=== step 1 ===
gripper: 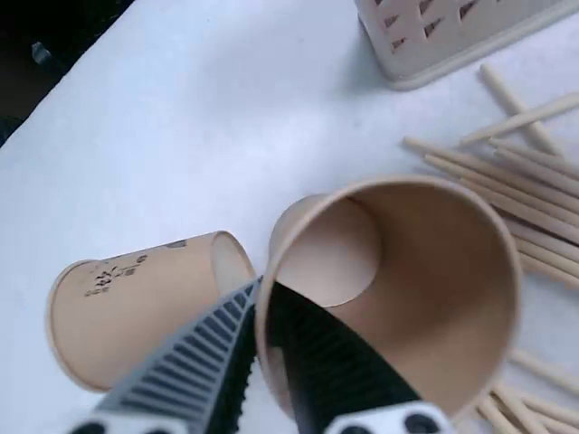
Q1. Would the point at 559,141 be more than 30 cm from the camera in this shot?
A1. no

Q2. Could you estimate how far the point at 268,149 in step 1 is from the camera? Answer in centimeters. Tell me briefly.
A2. Depth: 24.4 cm.

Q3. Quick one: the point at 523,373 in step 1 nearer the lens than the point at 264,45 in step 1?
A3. yes

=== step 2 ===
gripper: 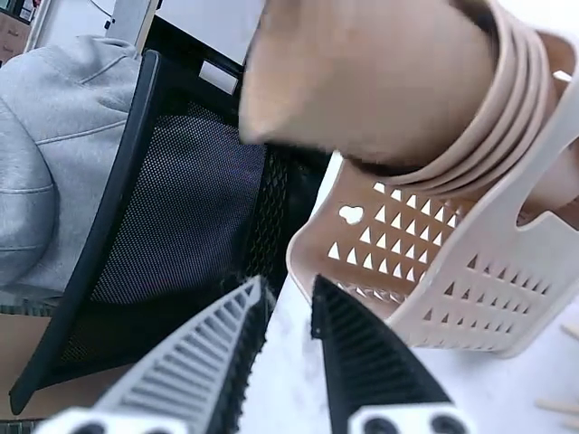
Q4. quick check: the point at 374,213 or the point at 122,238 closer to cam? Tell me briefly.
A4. That's the point at 374,213.

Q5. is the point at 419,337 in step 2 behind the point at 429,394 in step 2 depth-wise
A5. yes

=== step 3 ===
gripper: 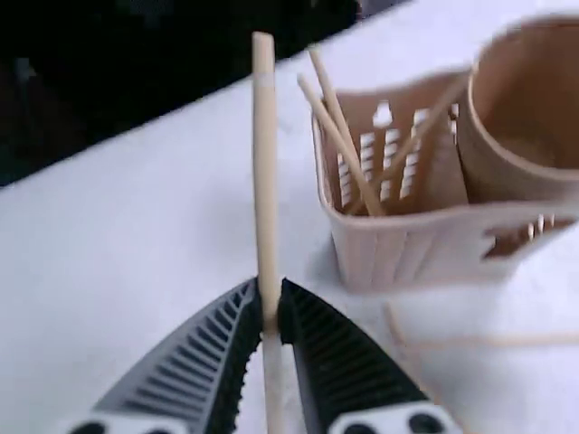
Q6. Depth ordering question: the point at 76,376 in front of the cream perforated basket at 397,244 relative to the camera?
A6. no

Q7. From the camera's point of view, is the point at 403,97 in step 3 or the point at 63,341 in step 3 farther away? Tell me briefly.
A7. The farther one is the point at 63,341 in step 3.

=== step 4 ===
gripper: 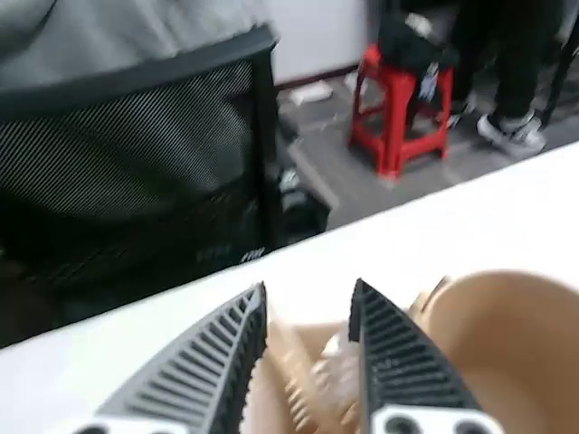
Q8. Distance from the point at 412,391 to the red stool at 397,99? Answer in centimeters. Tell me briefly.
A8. That's roughly 138.6 cm.

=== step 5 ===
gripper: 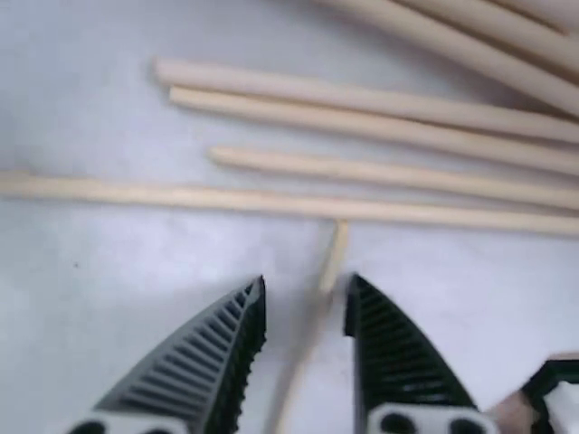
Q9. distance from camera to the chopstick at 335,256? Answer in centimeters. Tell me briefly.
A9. About 11.7 cm from the camera.

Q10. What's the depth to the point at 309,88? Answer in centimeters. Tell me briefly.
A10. Close to 9.6 cm.

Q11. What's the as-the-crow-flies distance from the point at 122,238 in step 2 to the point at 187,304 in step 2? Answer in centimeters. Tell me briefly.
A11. My estimate is 20.6 cm.

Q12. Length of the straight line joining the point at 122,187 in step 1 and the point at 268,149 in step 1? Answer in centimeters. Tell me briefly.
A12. Approximately 12.1 cm.

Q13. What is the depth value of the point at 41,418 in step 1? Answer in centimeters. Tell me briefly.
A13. Roughly 27.6 cm from the viewpoint.

